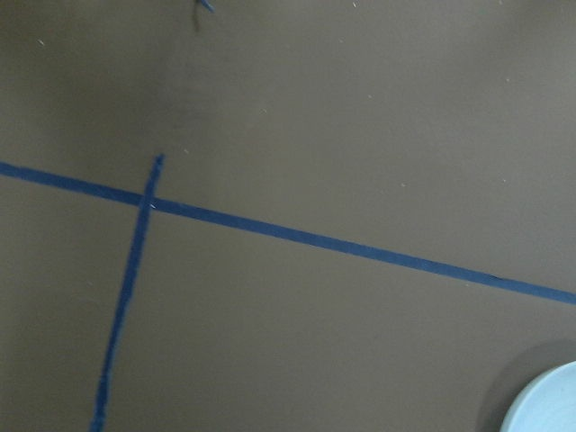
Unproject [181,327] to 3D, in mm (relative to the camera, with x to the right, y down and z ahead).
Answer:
(-83, 84, 325)

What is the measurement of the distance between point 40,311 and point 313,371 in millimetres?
213

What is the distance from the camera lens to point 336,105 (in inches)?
14.22

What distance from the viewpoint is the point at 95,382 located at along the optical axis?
1.024 feet

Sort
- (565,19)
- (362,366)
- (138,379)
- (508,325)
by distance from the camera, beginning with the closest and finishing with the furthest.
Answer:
(138,379), (362,366), (508,325), (565,19)

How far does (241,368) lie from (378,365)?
0.366 feet

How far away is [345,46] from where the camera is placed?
36.8 centimetres

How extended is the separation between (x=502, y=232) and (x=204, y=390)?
0.938 ft

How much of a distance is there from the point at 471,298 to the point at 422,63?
21.2 centimetres

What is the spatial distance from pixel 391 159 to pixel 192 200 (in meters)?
0.173

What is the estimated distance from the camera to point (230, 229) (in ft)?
1.110

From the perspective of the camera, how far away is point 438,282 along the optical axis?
35.9 cm

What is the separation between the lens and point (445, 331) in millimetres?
355

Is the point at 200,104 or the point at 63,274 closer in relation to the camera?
the point at 63,274

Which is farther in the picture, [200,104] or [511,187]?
[511,187]

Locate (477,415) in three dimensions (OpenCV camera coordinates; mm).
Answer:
(159, 166, 352)

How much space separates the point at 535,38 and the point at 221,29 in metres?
0.294

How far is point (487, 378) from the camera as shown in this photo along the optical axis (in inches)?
14.03

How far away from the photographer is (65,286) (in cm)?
31.6

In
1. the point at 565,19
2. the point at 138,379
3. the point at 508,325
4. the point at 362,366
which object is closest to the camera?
the point at 138,379

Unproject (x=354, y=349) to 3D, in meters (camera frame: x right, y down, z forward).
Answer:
(0.054, 0.107, 0.342)

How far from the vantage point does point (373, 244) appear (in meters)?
0.354
